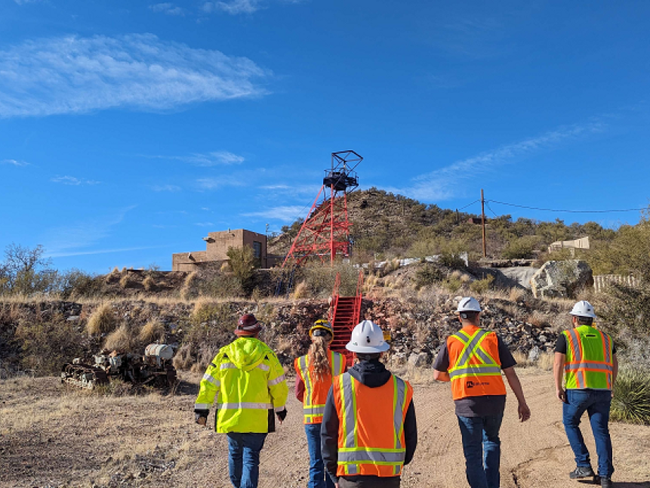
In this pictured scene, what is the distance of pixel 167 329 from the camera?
20341 mm

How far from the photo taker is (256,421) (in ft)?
15.9

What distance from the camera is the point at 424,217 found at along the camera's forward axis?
61.3 m

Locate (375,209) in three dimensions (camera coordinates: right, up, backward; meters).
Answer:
(5.71, 3.86, -63.68)

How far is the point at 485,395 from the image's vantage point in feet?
16.5

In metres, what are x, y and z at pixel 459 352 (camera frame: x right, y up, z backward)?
(1.25, -1.01, -5.25)

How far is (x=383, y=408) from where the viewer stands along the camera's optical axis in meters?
3.52

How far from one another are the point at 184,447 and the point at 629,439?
6.27 meters

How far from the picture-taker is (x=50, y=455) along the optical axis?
7913mm

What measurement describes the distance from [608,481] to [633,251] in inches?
433

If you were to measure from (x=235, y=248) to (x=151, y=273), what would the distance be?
5.41 metres

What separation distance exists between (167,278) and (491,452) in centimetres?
3106

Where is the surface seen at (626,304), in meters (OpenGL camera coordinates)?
(5.98, -1.19, -11.20)

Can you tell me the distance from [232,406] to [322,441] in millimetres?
1501

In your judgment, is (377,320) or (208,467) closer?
(208,467)

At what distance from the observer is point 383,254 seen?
40451mm

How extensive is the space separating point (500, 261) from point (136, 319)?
74.7 feet

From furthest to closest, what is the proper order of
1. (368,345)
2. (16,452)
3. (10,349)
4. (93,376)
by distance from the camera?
(10,349), (93,376), (16,452), (368,345)

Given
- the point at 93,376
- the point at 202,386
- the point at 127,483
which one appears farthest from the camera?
the point at 93,376

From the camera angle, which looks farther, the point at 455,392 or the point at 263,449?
the point at 263,449

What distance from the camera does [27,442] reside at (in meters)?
8.69

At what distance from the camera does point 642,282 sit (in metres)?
11.7

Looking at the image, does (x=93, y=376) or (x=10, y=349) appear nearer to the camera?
(x=93, y=376)
